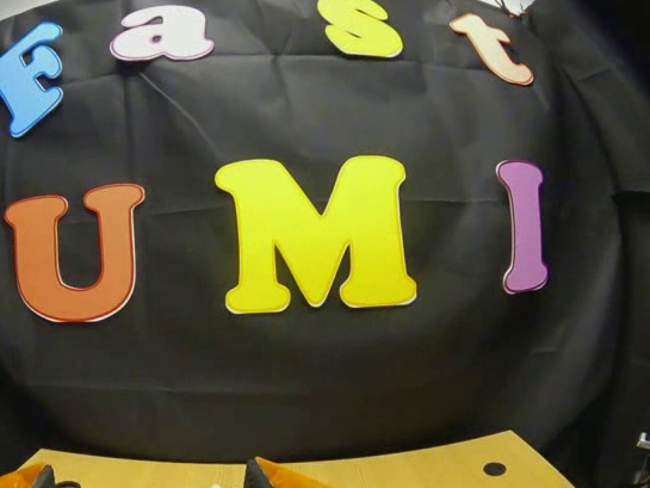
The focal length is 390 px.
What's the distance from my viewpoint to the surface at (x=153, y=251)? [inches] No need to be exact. I'd estimate 24in.
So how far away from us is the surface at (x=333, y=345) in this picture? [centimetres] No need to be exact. Looks like 64cm.
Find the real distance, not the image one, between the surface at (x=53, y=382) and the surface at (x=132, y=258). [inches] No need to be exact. Roughly 13in in a straight line.
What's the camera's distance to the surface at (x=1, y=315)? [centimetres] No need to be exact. Maybe 54cm.
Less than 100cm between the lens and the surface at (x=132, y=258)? Yes
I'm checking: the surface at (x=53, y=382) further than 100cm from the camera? No
